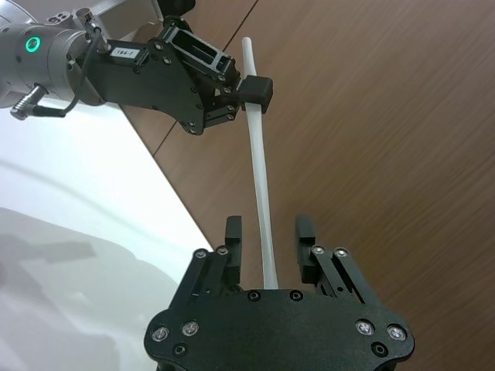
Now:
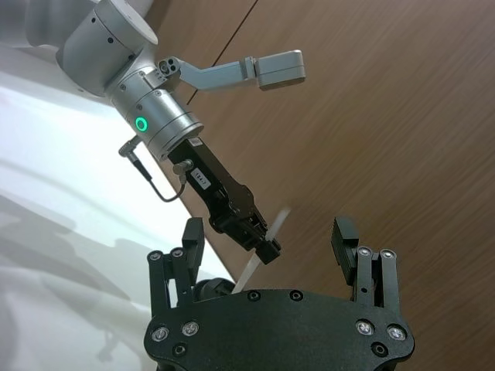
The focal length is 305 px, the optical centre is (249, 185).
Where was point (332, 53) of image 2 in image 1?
[331, 54]
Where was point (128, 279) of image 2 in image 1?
[128, 280]
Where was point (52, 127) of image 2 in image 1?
[53, 128]
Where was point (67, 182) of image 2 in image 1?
[68, 183]
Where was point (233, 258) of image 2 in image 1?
hidden
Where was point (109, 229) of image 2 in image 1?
[110, 229]
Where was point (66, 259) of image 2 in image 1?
[67, 260]
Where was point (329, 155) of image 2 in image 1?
[328, 156]
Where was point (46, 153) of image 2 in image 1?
[47, 154]
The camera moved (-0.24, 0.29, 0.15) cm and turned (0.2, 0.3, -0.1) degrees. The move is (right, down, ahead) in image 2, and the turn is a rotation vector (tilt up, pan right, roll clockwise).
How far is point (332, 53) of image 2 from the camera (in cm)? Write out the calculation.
Match in image 1: (331, 54)
Lens distortion: small
With the camera's turn undone = (331, 54) rotated by (-0.2, -0.3, 0.1) degrees = (329, 56)
Shift in x = 329 − 332 = -3 px, too small to triangulate
Depth by eye ≈ 53.6 cm
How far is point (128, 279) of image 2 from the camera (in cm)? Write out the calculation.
Match in image 1: (128, 280)
Lens distortion: small
With the camera's turn undone = (128, 280) rotated by (-0.2, -0.3, 0.1) degrees = (126, 281)
Shift in x = 126 − 128 = -2 px, too small to triangulate
Depth by eye ≈ 43.4 cm
